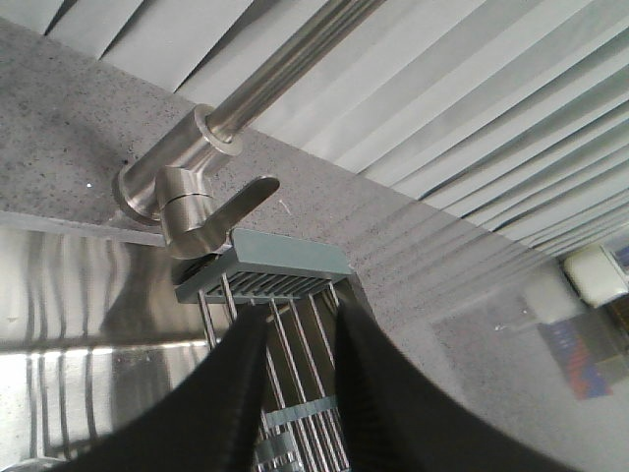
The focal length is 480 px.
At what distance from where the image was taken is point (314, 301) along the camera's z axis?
585 mm

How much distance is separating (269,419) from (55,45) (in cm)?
36.1

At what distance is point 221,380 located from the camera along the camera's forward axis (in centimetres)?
8.7

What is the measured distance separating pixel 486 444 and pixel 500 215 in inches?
43.06

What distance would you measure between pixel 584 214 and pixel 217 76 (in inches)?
41.66

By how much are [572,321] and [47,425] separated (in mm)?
1248

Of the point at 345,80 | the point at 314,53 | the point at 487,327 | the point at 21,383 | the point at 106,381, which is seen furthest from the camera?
the point at 487,327

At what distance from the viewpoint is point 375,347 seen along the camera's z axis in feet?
0.32

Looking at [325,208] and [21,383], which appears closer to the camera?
[21,383]

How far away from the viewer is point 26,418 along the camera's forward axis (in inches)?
16.36

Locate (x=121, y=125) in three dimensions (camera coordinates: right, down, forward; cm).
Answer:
(-15.4, -7.9, 42.2)

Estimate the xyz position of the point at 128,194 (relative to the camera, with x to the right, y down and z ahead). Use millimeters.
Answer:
(-125, -16, 357)

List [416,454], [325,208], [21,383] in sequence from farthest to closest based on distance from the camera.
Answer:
[325,208] → [21,383] → [416,454]

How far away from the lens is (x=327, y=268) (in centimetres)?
55.6

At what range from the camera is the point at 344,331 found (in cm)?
11.0

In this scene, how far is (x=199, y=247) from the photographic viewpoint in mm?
324

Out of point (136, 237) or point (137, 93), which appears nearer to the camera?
point (136, 237)

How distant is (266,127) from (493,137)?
0.41 m

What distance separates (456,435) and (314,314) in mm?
512

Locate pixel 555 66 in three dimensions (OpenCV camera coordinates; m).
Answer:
(0.363, -0.212, 0.686)

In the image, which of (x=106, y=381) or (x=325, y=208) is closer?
(x=106, y=381)

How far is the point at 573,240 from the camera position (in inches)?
53.71

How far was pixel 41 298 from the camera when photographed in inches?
14.62
